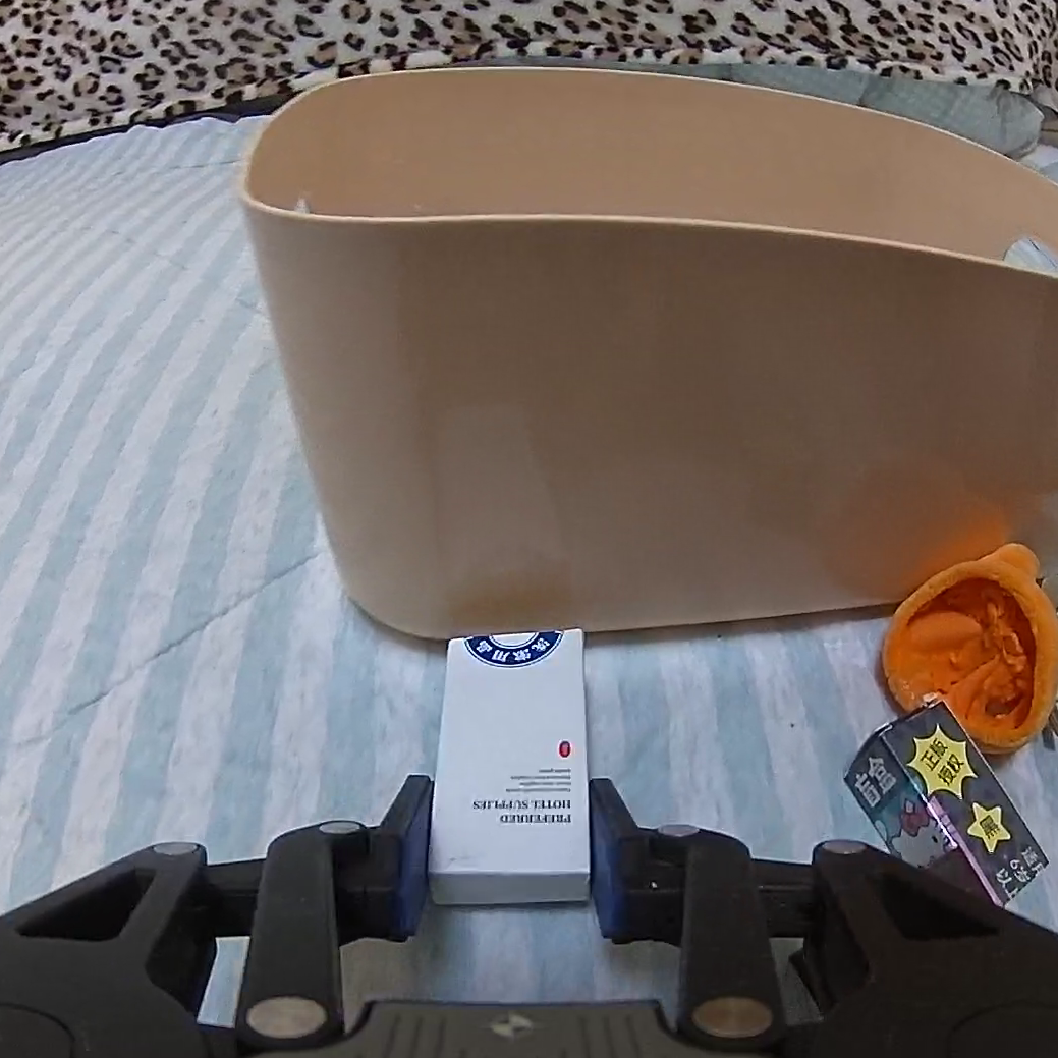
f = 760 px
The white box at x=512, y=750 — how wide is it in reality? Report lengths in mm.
29
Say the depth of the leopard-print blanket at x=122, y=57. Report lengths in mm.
482
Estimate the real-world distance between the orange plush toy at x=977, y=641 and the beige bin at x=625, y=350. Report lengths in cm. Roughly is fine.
13
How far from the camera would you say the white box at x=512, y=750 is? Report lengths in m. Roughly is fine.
0.15
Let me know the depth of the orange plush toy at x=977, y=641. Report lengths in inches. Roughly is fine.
7
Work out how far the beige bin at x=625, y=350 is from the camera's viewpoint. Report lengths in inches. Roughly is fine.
5
